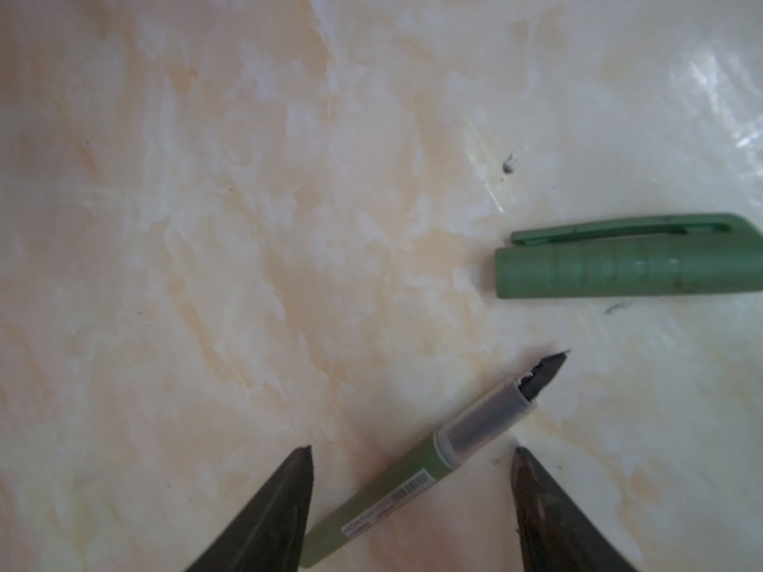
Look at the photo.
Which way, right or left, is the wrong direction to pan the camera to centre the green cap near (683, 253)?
left
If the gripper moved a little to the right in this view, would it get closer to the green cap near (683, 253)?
yes
